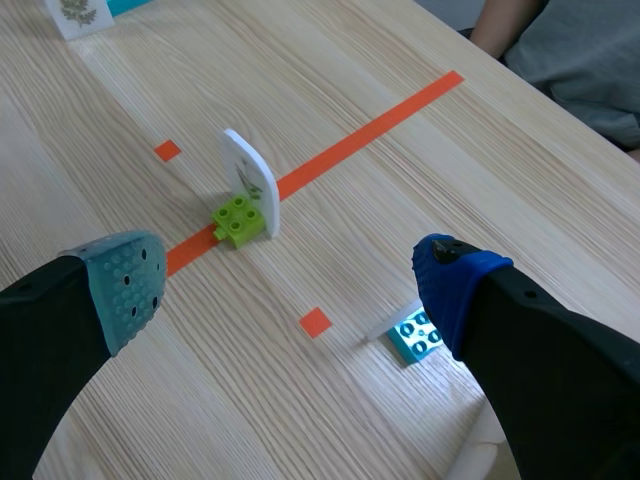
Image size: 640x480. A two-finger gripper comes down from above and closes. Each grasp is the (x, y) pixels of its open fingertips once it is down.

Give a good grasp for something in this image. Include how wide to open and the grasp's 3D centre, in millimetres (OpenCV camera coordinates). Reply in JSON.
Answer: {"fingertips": [[227, 190], [266, 152]], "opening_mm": 45, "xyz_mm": [-58, -50, 294]}

